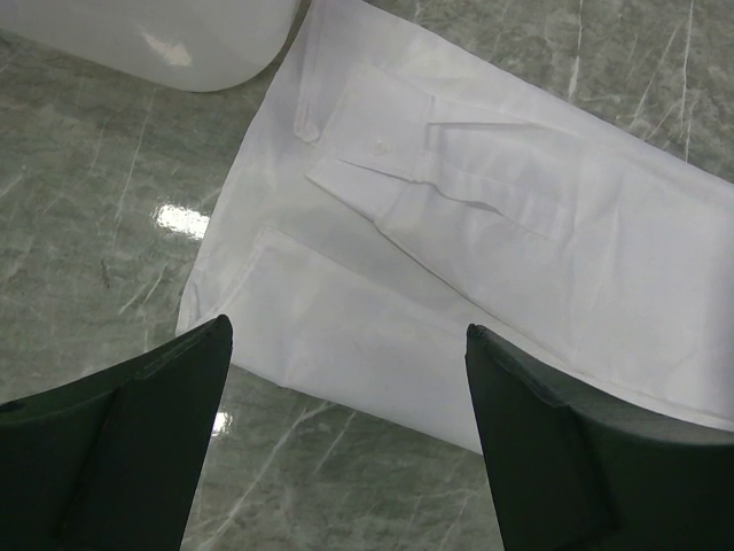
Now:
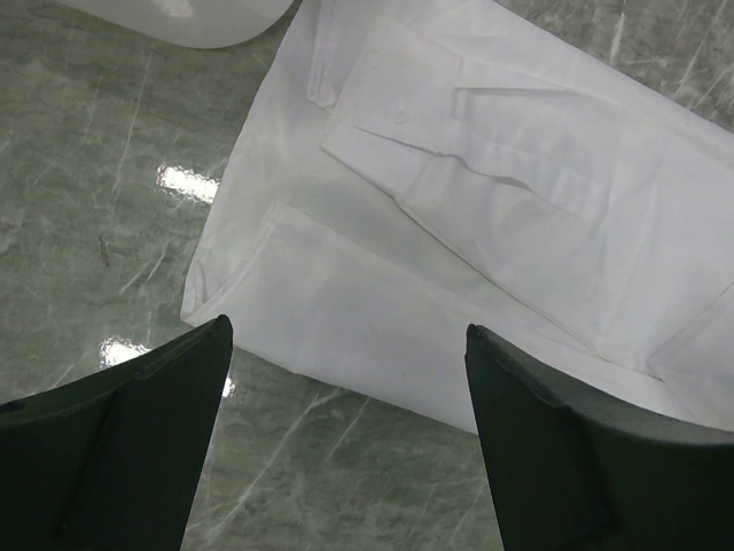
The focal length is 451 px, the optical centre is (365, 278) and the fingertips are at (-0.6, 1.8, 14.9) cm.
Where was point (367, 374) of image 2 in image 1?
[354, 388]
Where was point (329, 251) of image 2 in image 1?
[315, 272]
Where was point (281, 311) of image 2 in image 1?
[270, 328]
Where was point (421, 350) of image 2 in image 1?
[404, 364]
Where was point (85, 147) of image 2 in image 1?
[91, 180]
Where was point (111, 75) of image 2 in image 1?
[116, 116]
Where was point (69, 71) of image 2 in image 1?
[78, 113]
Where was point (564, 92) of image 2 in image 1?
[527, 125]
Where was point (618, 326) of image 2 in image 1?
[591, 340]
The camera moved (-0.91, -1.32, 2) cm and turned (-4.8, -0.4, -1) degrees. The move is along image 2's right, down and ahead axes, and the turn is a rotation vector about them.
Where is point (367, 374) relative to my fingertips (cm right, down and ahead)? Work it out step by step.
Same point in image 1: (354, 388)
Lens distortion: small
Corrected for the turn = (354, 388) rotated by (4.8, 0.4, 1) degrees = (356, 348)
Parallax in y = 348 − 374 = -26 px
Pixels from centre = 348 − 278 = 70 px
Depth = (focal length × move down − pixels from centre × move ahead) / parallax = (451 × (-1.32) − 70 × 2) / (-26) = (-595.32 − 140) / (-26) = -735.32 / (-26) = 28.3 cm
Right of the camera = (x − centre x) × depth / focal length = (367 − 365) × 28.3 / 451 = 0.1 cm
Down from the camera = (y − centre y) × depth / focal length = (374 − 278) × 28.3 / 451 = 6.0 cm
Offset = (right, down, depth) − fingertips = (0.1, 6.0, 28.3) − (-0.6, 1.8, 14.9) = (0.7, 4.2, 13.4) cm
Is that point where the fingertips would close? no
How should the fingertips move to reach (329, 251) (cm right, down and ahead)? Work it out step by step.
Same point in image 1: (315, 272)
Lens distortion: small
Corrected for the turn = (315, 272) rotated by (4.8, 0.4, 1) degrees = (318, 233)
Parallax in y = 233 − 251 = -18 px
Pixels from centre = 233 − 278 = -45 px
Depth = (focal length × move down − pixels from centre × move ahead) / parallax = (451 × (-1.32) − (-45) × 2) / (-18) = (-595.32 − (-90)) / (-18) = -505.32 / (-18) = 28.1 cm
Right of the camera = (x − centre x) × depth / focal length = (329 − 365) × 28.1 / 451 = -2.2 cm
Down from the camera = (y − centre y) × depth / focal length = (251 − 278) × 28.1 / 451 = -1.7 cm
Offset = (right, down, depth) − fingertips = (-2.2, -1.7, 28.1) − (-0.6, 1.8, 14.9) = (-1.6, -3.5, 13.2) cm
Is that point where the fingertips would close? no
